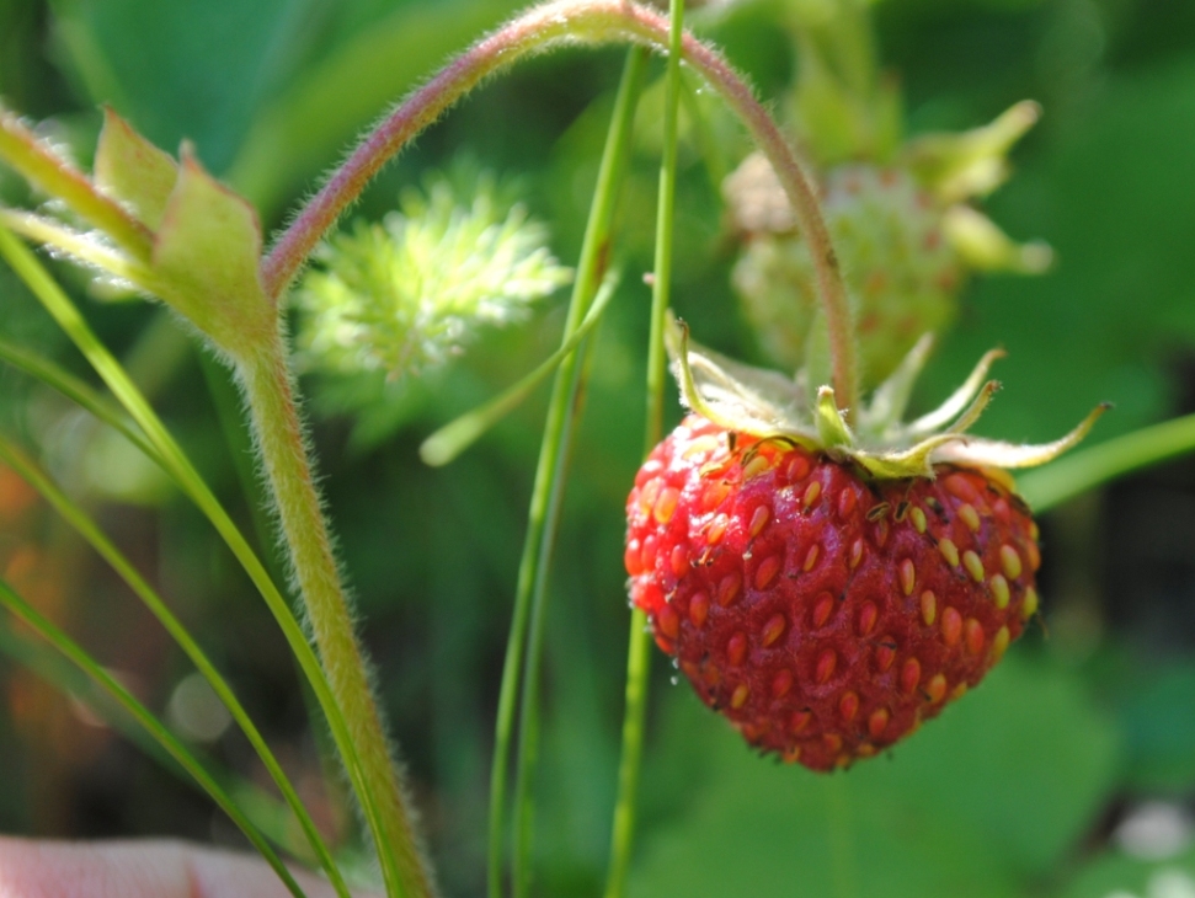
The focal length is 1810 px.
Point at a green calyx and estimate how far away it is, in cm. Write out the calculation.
Position in the image: (871, 421)
Edge pixels: (676, 377), (1071, 447)
Apparent span = sqrt((1071 - 676)**2 + (447 - 377)**2) = 401 px
Physical span ~ 1.4 cm
Depth = focal length * physical span / apparent span = 1810 * 1.4 / 401 = 6.3 cm
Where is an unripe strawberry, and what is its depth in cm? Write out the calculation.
Position in the image: (878, 242)
Edge pixels: (742, 301), (1038, 115)
Apparent span = sqrt((1038 - 742)**2 + (301 - 115)**2) = 350 px
Physical span ~ 1.6 cm
Depth = focal length * physical span / apparent span = 1810 * 1.6 / 350 = 8.3 cm
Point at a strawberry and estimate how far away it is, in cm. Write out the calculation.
Position in the image: (831, 556)
Edge pixels: (628, 501), (1034, 611)
Apparent span = sqrt((1034 - 628)**2 + (611 - 501)**2) = 421 px
Physical span ~ 1.4 cm
Depth = focal length * physical span / apparent span = 1810 * 1.4 / 421 = 6.0 cm
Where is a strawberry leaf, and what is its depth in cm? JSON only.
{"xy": [212, 262], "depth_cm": 5.2}
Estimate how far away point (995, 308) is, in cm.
10.7
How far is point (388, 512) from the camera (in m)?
0.110
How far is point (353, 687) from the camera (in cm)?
6.0
